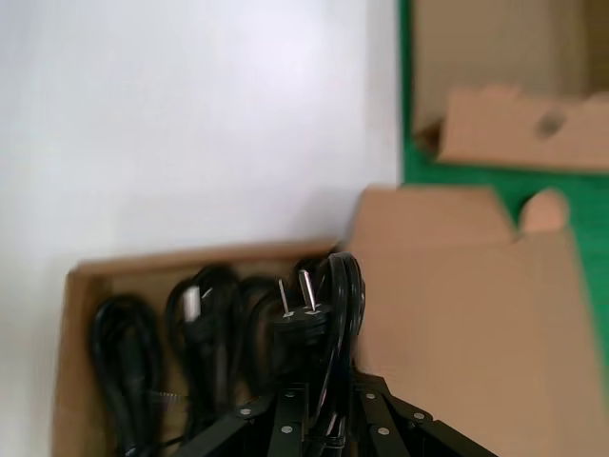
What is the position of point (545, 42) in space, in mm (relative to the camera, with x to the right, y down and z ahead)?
(235, -185, 362)

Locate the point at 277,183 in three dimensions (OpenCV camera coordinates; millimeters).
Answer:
(-25, -40, 317)

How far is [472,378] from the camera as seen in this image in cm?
28.2

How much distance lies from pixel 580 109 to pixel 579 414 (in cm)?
25.1

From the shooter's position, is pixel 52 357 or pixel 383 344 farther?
pixel 52 357

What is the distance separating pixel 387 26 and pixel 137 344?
0.34 metres

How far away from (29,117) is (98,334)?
0.639 ft

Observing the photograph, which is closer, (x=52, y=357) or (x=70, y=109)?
(x=52, y=357)

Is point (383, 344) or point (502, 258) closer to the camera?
point (383, 344)

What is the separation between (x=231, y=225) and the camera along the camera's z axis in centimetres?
30.9

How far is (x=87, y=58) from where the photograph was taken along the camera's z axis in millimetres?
319

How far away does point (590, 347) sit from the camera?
0.32 meters

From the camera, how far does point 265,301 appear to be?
0.935ft

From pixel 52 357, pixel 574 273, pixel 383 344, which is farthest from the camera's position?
pixel 574 273

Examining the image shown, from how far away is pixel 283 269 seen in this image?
301 millimetres

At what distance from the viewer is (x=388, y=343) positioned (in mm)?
256

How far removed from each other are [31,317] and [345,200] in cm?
26.6

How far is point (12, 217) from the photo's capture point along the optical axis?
0.30 m

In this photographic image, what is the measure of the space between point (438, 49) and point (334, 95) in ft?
0.37

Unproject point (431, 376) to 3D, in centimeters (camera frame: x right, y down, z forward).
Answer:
(9.0, 10.4, 26.6)

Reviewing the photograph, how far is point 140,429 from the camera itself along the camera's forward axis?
9.98 inches

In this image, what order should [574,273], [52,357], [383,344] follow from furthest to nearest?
[574,273]
[52,357]
[383,344]

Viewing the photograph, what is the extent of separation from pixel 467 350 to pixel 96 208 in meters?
0.32
